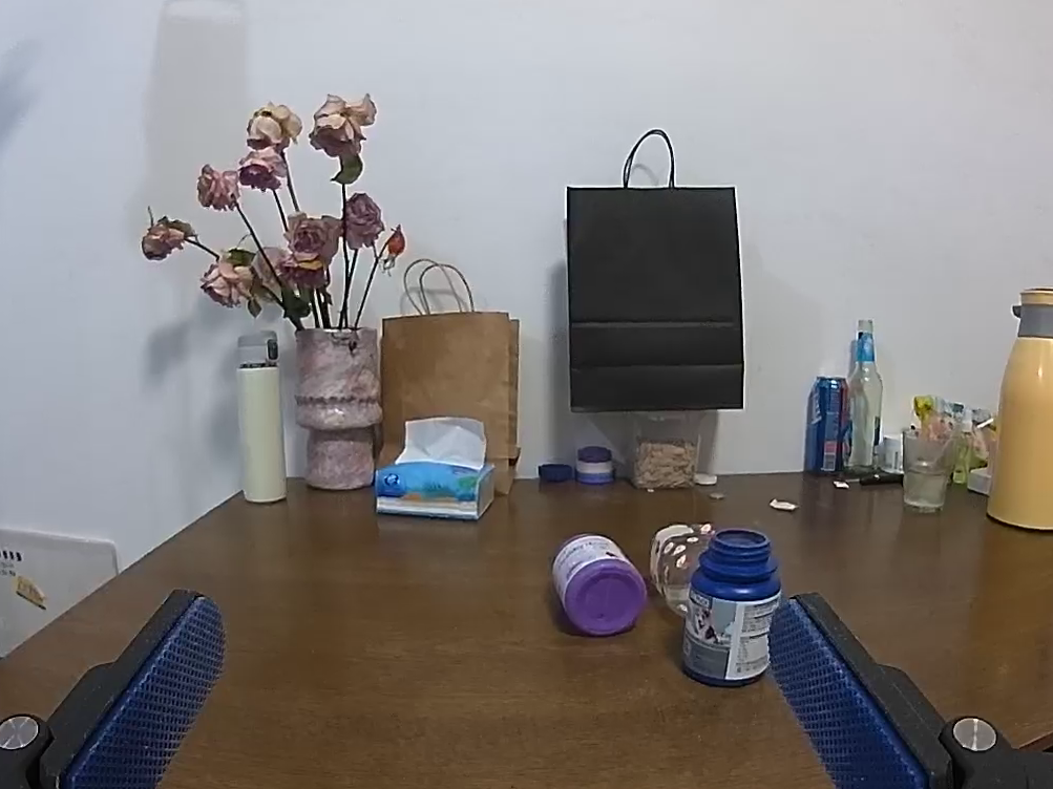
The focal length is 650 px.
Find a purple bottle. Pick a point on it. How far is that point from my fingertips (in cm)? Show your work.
Where the fingertips would meet: pixel (490, 575), depth ≈ 13.1 cm
Purple bottle: pixel (601, 590), depth ≈ 46.8 cm
Forward = object depth − fingertip depth = 46.8 − 13.1 = 33.7 cm
Right of the fingertips ≈ 8.2 cm
Down from the fingertips ≈ 10.3 cm
Total distance = √(forward² + right² + down²) = √(33.7² + 8.2² + 10.3²) = 36.2 cm
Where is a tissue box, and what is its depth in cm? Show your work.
Location: (414, 485)
Opposite edges: (374, 486), (492, 492)
Apparent size = √((492 − 374)² + (492 − 486)²) = 118 px
Actual size ≈ 15.0 cm
Distance = focal length × actual size / apparent size = 650 × 15.0 / 118 = 82.6 cm
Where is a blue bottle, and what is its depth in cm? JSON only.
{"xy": [735, 584], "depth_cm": 38.4}
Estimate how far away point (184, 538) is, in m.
0.69
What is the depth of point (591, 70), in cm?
96.6
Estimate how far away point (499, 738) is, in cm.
34.4
